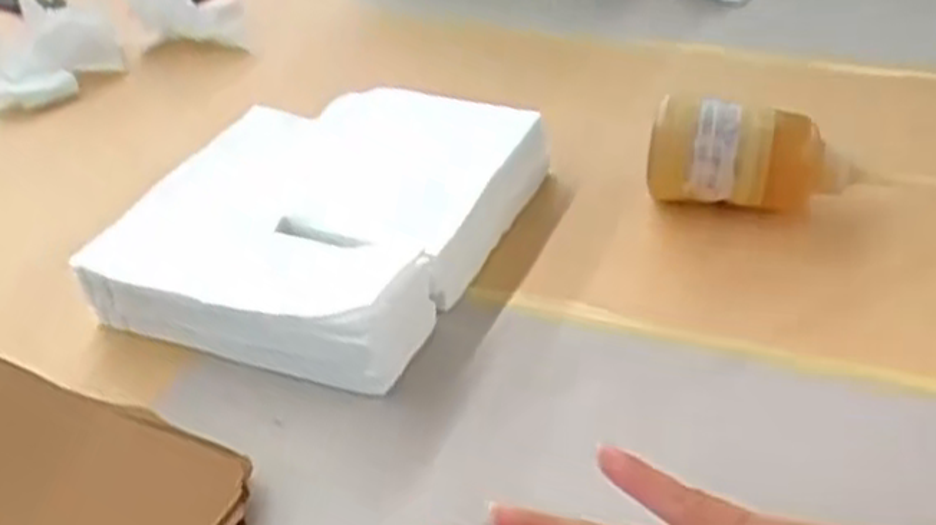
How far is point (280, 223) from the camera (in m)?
0.55
